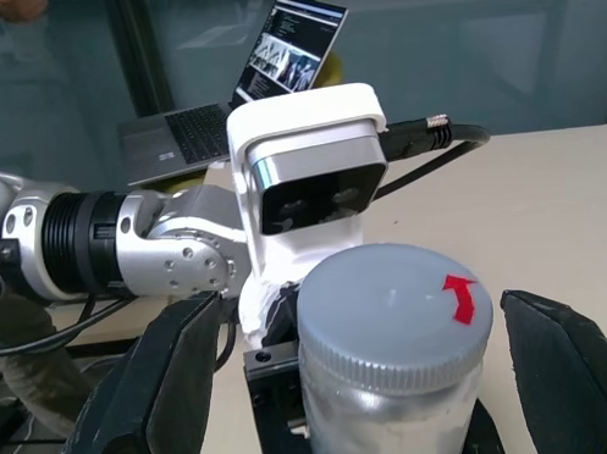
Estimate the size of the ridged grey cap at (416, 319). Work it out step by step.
Actual size ≈ 4.1 cm
Edges: (298, 319), (491, 319)
Size in pixels = 491 - 298 = 193 px
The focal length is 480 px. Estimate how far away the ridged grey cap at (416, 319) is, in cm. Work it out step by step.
Depth = focal length * actual size / size in pixels = 480 * 4.1 / 193 = 10.2 cm
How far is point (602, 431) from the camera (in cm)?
7.8
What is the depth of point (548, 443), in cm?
9.7
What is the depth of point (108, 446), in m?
0.071
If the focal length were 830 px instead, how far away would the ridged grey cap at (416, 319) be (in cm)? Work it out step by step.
Depth = focal length * actual size / size in pixels = 830 * 4.1 / 193 = 17.6 cm
